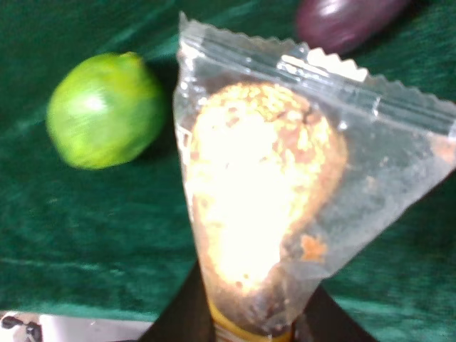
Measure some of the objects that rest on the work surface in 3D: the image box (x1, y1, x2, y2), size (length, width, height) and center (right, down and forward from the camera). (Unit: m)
1. green lime: [46, 52, 165, 169], [0.077, 0.064, 0.059], [-0.076, -0.040, 0.285] m

